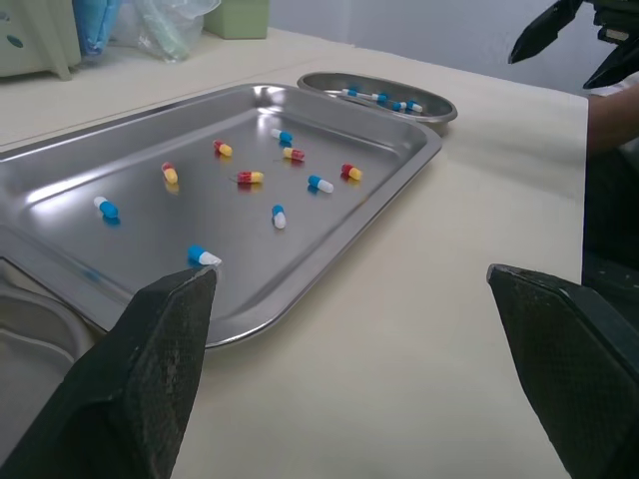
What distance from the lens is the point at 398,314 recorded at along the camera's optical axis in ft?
0.60

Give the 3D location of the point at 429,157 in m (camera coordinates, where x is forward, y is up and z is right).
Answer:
(0.290, 0.060, 0.079)

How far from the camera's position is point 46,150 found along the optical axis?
228mm

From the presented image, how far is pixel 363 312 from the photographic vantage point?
182 mm

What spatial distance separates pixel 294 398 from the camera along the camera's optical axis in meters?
0.14

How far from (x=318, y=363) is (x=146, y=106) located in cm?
31.5

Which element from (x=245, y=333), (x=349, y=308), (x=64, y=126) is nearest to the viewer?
(x=245, y=333)

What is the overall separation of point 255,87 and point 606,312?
1.244 ft

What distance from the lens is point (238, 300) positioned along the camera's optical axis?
18.4 cm

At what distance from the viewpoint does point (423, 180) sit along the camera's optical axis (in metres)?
0.30

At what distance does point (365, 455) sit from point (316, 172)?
0.21 m

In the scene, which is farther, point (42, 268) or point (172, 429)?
point (42, 268)

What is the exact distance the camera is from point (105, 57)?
0.48 meters

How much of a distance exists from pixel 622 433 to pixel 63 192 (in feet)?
0.90

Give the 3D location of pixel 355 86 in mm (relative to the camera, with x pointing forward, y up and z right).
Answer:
(475, 184, 40)

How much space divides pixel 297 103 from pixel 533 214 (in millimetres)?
242

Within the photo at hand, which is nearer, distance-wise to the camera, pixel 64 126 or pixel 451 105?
pixel 64 126

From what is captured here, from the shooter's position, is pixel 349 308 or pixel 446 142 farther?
pixel 446 142

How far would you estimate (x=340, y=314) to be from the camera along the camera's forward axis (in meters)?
0.18

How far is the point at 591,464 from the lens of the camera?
64 mm

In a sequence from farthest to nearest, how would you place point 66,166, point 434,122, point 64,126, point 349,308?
point 434,122 > point 64,126 > point 66,166 > point 349,308

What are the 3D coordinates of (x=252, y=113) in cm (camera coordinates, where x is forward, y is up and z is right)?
(38.1, 12.1, -6.9)

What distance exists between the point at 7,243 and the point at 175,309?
5.25 inches
